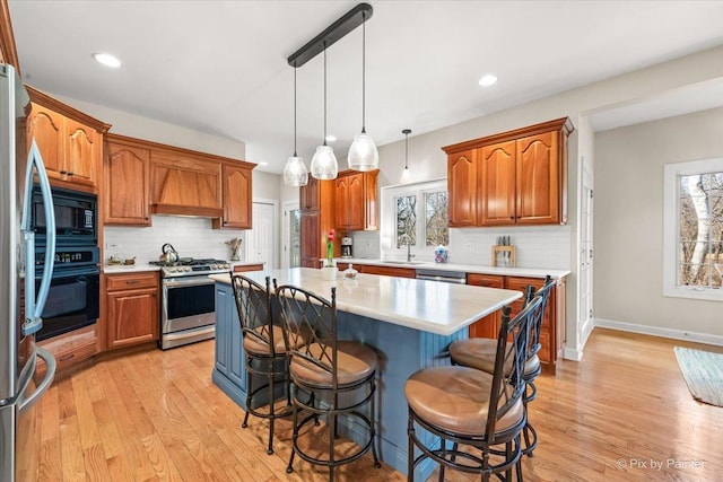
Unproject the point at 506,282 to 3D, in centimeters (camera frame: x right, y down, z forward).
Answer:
(141, 40, 310)

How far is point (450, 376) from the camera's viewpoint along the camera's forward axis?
1401 mm

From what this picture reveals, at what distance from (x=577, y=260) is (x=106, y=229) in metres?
5.14

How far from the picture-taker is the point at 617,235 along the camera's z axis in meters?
4.25

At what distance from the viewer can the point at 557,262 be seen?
3.38 m

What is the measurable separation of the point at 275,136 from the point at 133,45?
2.25 meters

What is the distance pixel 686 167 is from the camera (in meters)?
3.79

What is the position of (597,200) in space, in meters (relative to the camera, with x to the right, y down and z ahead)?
(3.21, -0.55, 4.36)

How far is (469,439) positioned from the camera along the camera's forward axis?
1123 mm

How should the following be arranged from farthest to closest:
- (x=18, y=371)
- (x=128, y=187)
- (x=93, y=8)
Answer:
1. (x=128, y=187)
2. (x=93, y=8)
3. (x=18, y=371)

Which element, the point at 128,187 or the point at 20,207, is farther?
the point at 128,187

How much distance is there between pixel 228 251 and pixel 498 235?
380 centimetres

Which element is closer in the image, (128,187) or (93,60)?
(93,60)

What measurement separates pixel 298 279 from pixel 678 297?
179 inches

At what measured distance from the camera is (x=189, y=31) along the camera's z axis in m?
2.33

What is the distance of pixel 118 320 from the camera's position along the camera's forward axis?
329 centimetres

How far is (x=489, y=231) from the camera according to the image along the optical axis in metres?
3.90

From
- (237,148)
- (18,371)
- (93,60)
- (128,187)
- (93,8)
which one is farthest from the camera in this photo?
(237,148)

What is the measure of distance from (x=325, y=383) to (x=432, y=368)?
1.63 ft

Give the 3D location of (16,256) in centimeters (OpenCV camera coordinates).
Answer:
(-107, 5, 99)

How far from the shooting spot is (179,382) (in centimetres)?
276

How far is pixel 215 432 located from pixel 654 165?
543 centimetres
